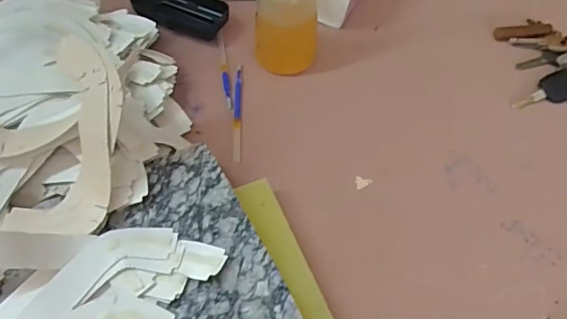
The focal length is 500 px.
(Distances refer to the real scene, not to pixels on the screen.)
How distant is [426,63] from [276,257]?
28.8cm

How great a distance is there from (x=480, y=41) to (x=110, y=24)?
401 mm

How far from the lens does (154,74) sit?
0.476 meters

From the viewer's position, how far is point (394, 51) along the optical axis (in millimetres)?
549

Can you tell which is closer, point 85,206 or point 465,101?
point 85,206

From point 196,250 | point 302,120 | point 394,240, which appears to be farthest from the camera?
point 302,120

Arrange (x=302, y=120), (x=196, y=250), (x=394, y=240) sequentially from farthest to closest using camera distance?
(x=302, y=120) > (x=394, y=240) > (x=196, y=250)

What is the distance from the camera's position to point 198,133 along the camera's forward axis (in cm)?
47.7

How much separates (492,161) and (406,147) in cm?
7.8

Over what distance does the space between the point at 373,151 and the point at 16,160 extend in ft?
1.005

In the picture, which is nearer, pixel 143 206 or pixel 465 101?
pixel 143 206

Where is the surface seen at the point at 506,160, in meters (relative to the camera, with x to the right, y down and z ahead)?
(0.206, 0.001, 0.465)

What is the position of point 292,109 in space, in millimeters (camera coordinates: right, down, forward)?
(9, -50, 493)

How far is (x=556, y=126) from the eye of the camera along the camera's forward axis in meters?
0.490

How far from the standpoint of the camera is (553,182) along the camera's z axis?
1.486 ft

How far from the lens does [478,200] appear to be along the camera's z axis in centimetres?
44.1

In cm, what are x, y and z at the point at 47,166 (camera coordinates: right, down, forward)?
(-19.2, 0.6, 39.9)

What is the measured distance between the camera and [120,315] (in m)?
0.335

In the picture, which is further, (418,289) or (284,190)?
(284,190)

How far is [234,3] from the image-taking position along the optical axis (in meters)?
0.552

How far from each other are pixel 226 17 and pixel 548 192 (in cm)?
36.5

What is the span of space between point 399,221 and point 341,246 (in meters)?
0.060

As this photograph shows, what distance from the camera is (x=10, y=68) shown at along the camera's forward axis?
0.396m
